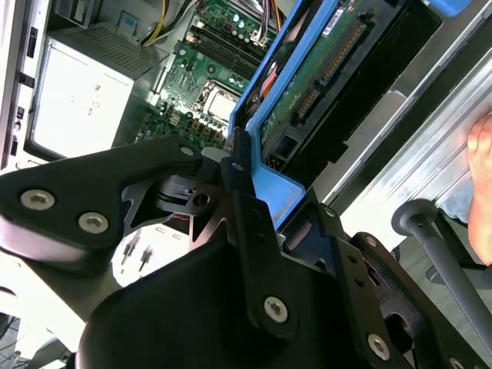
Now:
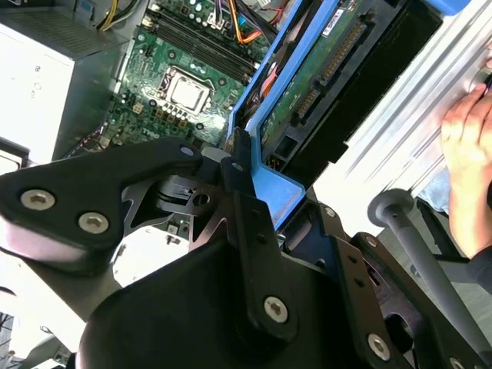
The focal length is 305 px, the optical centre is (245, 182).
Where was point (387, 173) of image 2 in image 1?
[412, 183]
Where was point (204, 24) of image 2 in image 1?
[246, 40]
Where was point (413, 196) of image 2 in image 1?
[437, 206]
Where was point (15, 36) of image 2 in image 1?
[80, 58]
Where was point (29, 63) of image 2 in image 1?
[90, 83]
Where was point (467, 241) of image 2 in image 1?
[486, 249]
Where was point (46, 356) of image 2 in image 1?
[53, 357]
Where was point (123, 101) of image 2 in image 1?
[161, 113]
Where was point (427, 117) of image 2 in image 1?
[454, 131]
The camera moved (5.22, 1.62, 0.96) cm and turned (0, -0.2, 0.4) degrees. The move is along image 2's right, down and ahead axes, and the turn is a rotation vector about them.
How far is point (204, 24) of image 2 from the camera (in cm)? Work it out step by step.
In image 1: (246, 40)
Lens distortion: small
With the camera's turn undone = (246, 40) rotated by (0, 0.2, -0.4) degrees = (246, 40)
Shift in x = 246 - 204 = 42 px
Pixels from centre = 246 - 245 = 1 px
Depth = (focal length × move right - pixels from centre × move ahead) / shift = (305 × 5.22 - 1 × 0.96) / 42 = (1592.1 - 0.96) / 42 = 1591.14 / 42 = 37.9 cm
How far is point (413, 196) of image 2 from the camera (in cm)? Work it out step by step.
In image 1: (437, 206)
Lens distortion: small
With the camera's turn undone = (437, 206) rotated by (0, 0.2, -0.4) degrees = (439, 205)
Shift in x = 439 - 413 = 26 px
Pixels from centre = 439 - 245 = 194 px
Depth = (focal length × move right - pixels from centre × move ahead) / shift = (305 × 5.22 - 194 × 0.96) / 26 = (1592.1 - 186.24) / 26 = 1405.86 / 26 = 54.1 cm
